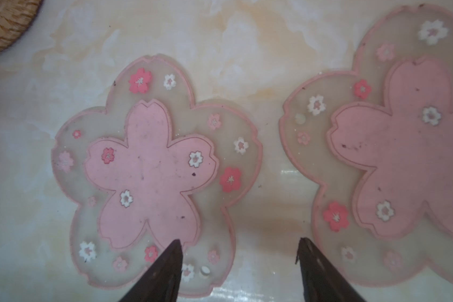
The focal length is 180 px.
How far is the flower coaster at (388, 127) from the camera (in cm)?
10.0
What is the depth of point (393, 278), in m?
0.104
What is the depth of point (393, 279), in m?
0.104
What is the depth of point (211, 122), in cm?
12.2
